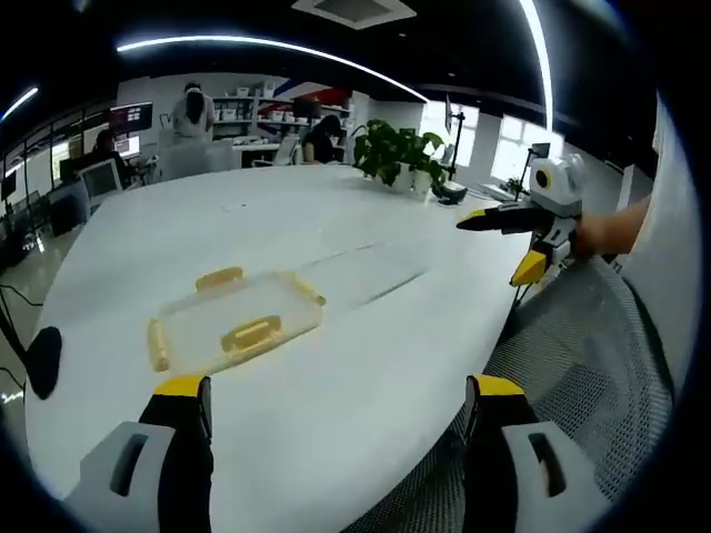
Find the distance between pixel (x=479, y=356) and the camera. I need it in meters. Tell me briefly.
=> I'd estimate 0.231 meters.
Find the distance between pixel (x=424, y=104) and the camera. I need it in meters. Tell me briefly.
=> I'd estimate 4.947 meters.
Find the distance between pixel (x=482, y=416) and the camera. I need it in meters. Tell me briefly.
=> I'd estimate 0.065 meters.
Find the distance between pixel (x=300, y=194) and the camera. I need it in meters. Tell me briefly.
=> I'd estimate 0.670 meters.
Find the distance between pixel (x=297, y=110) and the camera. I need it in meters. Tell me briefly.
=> I'd estimate 3.834 meters.
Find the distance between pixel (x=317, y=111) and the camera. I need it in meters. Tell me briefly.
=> I'd estimate 3.998 meters.
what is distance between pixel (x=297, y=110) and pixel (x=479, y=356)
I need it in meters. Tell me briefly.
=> I get 5.007 meters.
